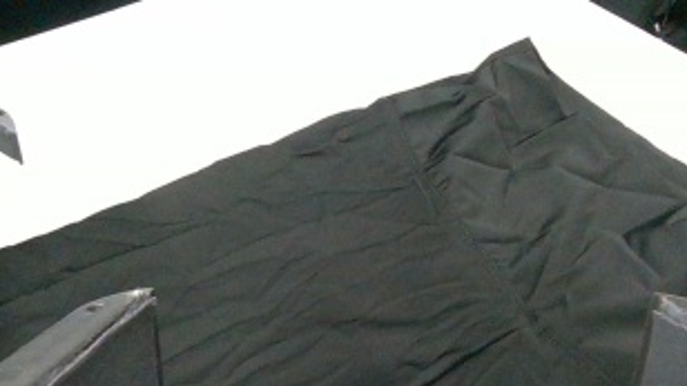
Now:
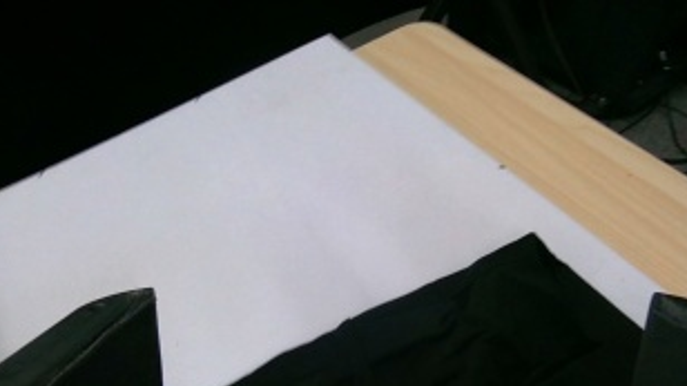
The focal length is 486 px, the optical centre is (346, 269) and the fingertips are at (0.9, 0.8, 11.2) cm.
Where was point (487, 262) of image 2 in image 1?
[492, 56]
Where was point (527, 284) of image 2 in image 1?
[523, 70]
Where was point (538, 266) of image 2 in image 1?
[532, 58]
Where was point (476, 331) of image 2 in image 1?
[481, 97]
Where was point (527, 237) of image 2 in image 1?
[523, 41]
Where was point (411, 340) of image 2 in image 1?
[430, 105]
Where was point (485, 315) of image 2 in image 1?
[489, 87]
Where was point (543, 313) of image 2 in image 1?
[533, 90]
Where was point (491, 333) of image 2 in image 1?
[494, 98]
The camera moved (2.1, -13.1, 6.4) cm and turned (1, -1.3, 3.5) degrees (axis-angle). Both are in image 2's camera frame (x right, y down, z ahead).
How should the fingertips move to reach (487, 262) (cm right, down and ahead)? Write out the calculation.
Same point in image 1: (492, 56)
Lens distortion: small
Without the rotation = (492, 56) rotated by (-1, 1.3, -3.5) degrees = (490, 56)
Disparity in y = 56 − 262 = -206 px
Pixels from centre = 56 − 269 = -213 px
Depth = (focal length × move down − pixels from centre × move ahead) ÷ disparity = (486 × (-13.1) − (-213) × 6.4) ÷ (-206) = (-6366.6 − (-1363.2)) ÷ (-206) = -5003.4 ÷ (-206) = 24.3 cm
Right of the camera = (x − centre x) × depth ÷ focal length = (487 − 346) × 24.3 ÷ 486 = 7.1 cm
Down from the camera = (y − centre y) × depth ÷ focal length = (262 − 269) × 24.3 ÷ 486 = -0.3 cm
From the fingertips = (right, down, depth) − fingertips = (7.1, -0.3, 24.3) − (0.9, 0.8, 11.2) = (6.2, -1.1, 13.1) cm
Would the fingertips close on that exact spot? no
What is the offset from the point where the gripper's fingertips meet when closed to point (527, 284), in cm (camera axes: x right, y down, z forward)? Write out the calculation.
Same point in image 1: (523, 70)
Lens distortion: small
Without the rotation = (523, 70) rotated by (-1, 1.3, -3.5) degrees = (522, 67)
Disparity in y = 67 − 284 = -217 px
Pixels from centre = 67 − 269 = -202 px
Depth = (focal length × move down − pixels from centre × move ahead) ÷ disparity = (486 × (-13.1) − (-202) × 6.4) ÷ (-217) = (-6366.6 − (-1292.8)) ÷ (-217) = -5073.8 ÷ (-217) = 23.4 cm
Right of the camera = (x − centre x) × depth ÷ focal length = (527 − 346) × 23.4 ÷ 486 = 8.7 cm
Down from the camera = (y − centre y) × depth ÷ focal length = (284 − 269) × 23.4 ÷ 486 = 0.7 cm
From the fingertips = (right, down, depth) − fingertips = (8.7, 0.7, 23.4) − (0.9, 0.8, 11.2) = (7.8, -0.1, 12.2) cm
Would the fingertips close on that exact spot? no
